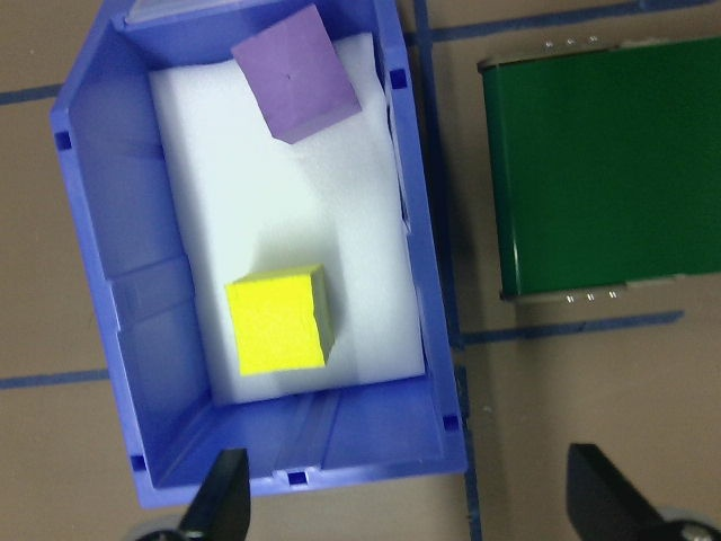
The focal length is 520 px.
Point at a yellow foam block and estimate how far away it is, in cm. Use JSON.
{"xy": [278, 307], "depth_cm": 34.5}
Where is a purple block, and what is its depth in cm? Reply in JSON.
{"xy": [296, 76], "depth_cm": 32.2}
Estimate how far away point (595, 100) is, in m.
0.336
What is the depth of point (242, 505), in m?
0.135
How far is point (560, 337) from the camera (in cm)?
43.0
